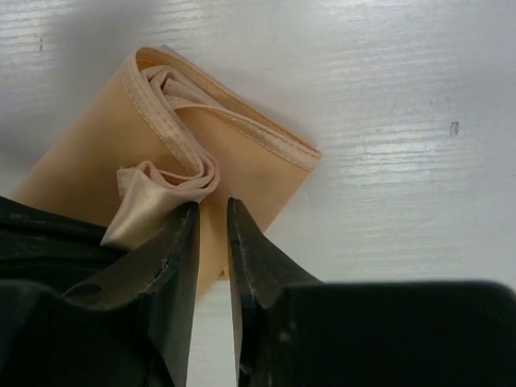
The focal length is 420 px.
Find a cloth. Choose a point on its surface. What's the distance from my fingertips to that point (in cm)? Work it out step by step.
Where the fingertips would meet: at (212, 210), depth ~ 14.9 cm
Cloth: at (165, 139), depth ~ 14.8 cm
Forward = object depth - fingertip depth = 14.8 - 14.9 = -0.1 cm
Right of the fingertips ~ -1.7 cm
Down from the fingertips ~ -2.5 cm
Total distance = sqrt(forward**2 + right**2 + down**2) = sqrt((-0.1)**2 + (-1.7)**2 + (-2.5)**2) = 3.0 cm
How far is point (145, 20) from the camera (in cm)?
16.0
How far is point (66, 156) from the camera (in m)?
0.160
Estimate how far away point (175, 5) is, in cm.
15.7
